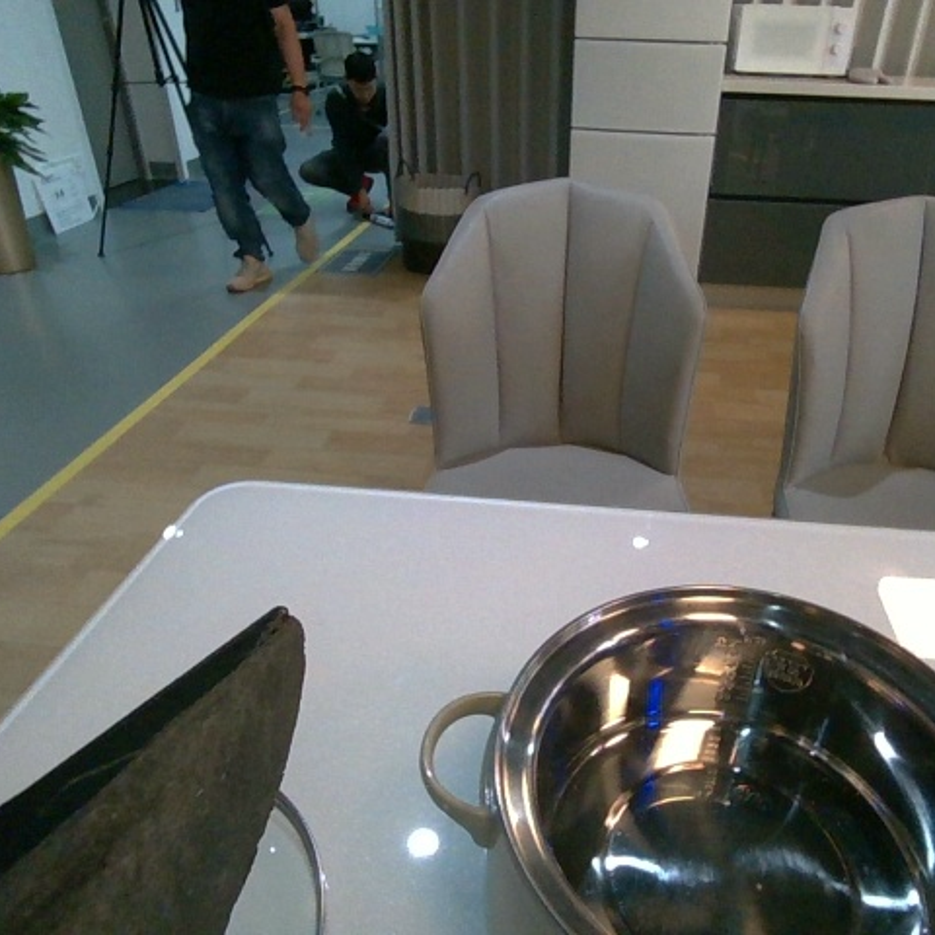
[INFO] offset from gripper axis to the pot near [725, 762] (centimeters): 9.6 right; 30.1 down
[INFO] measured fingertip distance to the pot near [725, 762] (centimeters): 39.3
